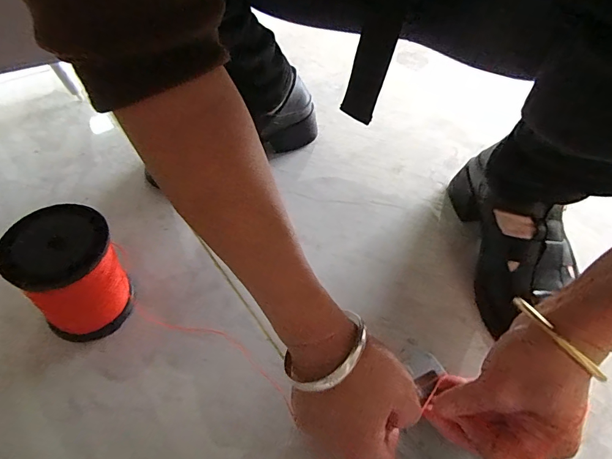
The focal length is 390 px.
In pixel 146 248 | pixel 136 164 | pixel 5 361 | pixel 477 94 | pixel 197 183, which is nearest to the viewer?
pixel 197 183

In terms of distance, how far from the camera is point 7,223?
0.445 metres

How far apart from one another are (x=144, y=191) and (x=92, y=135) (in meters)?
0.145

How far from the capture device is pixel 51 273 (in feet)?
0.940

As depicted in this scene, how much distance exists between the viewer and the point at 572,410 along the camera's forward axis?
255 millimetres

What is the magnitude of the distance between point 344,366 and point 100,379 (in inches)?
9.39

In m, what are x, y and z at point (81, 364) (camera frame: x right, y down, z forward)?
(-0.215, 0.129, 0.348)

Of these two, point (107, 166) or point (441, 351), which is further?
point (107, 166)

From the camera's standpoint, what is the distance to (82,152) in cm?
53.0

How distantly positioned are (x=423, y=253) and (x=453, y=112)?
0.285 m

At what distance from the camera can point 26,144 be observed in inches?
21.60

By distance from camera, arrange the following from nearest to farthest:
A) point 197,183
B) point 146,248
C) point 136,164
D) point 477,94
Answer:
point 197,183, point 146,248, point 136,164, point 477,94

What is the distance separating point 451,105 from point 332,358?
51.6 cm

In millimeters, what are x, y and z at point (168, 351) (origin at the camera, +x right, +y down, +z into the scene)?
(-132, 117, 357)

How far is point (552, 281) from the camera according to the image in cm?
39.6

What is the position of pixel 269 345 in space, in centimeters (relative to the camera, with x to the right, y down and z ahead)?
(-3.6, 11.2, 37.0)

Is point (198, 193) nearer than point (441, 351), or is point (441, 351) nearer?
point (198, 193)

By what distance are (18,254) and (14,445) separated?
0.531 feet

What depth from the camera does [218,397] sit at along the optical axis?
0.340 m

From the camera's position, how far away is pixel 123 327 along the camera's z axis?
372 millimetres

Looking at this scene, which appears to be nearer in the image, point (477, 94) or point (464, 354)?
point (464, 354)

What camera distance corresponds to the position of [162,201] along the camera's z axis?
489mm

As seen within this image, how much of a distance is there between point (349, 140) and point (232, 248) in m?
0.398
